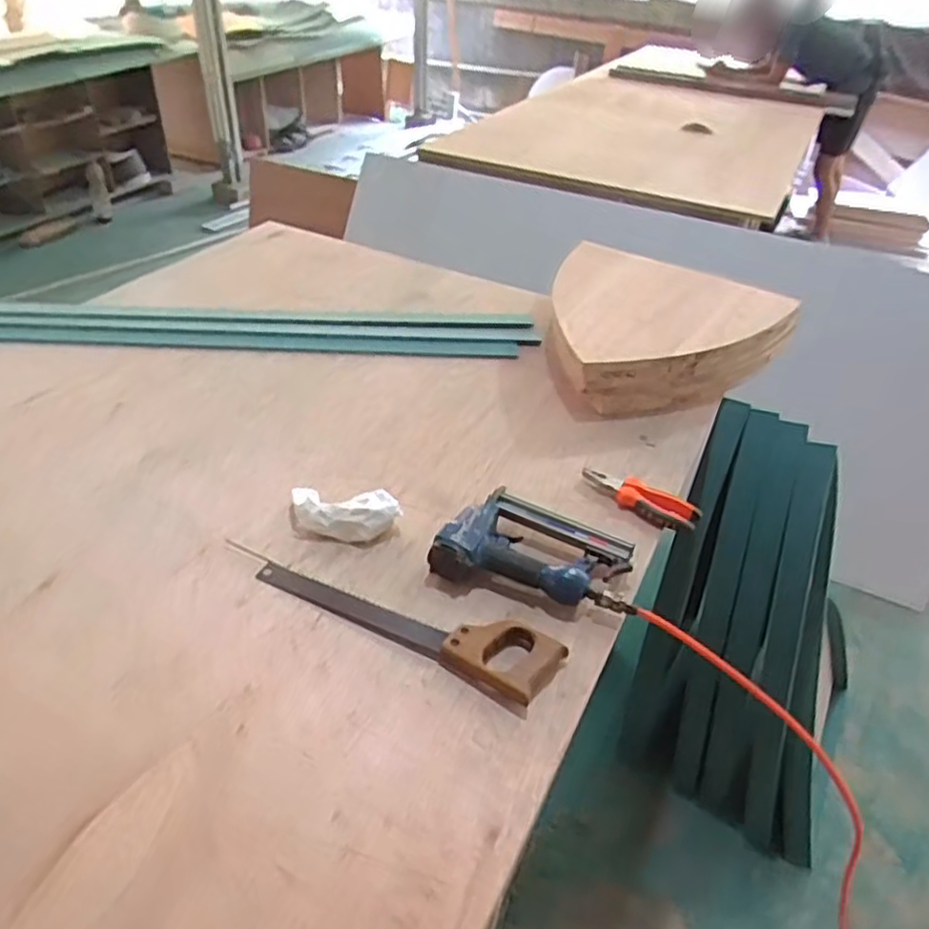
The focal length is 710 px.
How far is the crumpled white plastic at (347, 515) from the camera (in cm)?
96.2
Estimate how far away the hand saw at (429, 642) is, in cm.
84.9
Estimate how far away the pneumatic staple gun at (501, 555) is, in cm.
91.7
